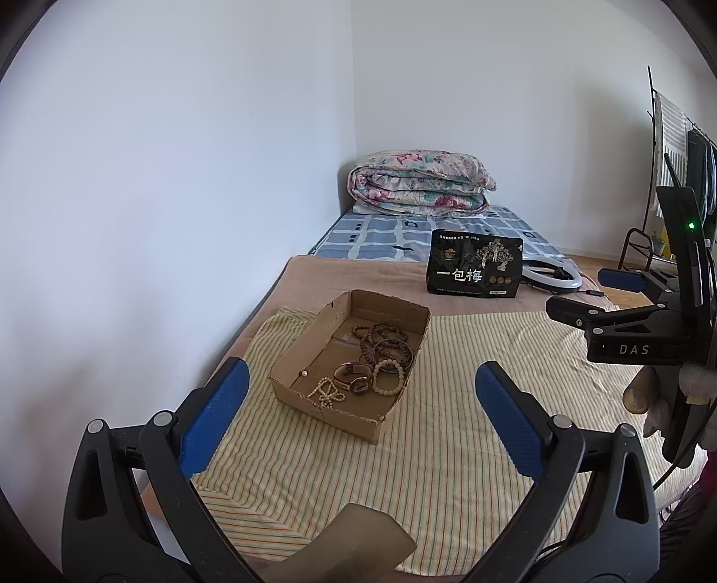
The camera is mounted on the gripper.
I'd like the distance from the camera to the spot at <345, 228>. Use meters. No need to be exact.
1.19 meters or so.

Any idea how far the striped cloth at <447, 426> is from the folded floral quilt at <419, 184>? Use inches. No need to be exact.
About 46 inches.

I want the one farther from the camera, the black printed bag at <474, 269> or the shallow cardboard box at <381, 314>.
The black printed bag is the more distant one.

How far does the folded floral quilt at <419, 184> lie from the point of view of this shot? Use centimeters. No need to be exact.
128 centimeters or so.

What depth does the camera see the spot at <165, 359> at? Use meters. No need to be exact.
Its depth is about 0.33 meters.

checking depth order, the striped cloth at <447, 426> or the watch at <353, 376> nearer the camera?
The striped cloth is in front.

